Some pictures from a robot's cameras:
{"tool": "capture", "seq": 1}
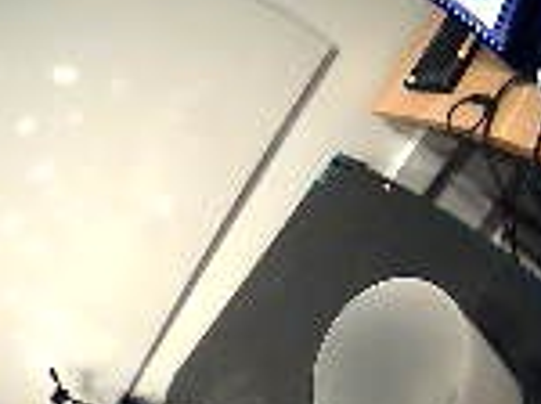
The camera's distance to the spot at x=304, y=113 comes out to 29.4 in.
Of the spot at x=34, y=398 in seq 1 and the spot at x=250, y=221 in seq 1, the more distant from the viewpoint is the spot at x=34, y=398 in seq 1.
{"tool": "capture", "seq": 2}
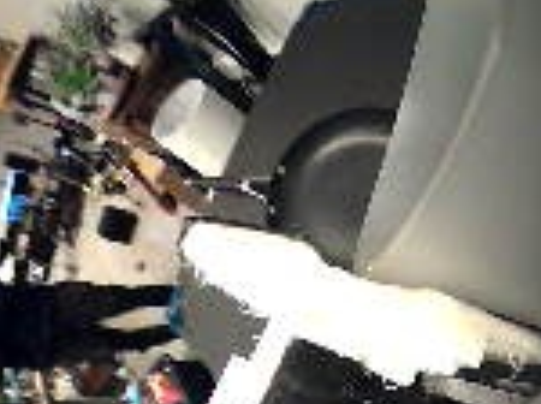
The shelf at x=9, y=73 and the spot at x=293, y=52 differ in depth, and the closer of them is the spot at x=293, y=52.
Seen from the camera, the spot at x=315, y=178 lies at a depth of 18.2 in.
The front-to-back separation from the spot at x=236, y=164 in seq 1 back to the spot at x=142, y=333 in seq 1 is 5.9 in.
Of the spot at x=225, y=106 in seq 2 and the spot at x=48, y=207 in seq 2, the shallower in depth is the spot at x=225, y=106 in seq 2.
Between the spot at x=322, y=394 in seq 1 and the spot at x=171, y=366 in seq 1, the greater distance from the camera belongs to the spot at x=171, y=366 in seq 1.
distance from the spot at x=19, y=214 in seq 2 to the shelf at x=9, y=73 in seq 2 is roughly 162.5 in
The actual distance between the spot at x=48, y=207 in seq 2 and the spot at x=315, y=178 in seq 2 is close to 196.2 in.
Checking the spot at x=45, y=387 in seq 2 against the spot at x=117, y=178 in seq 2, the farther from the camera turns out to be the spot at x=117, y=178 in seq 2.
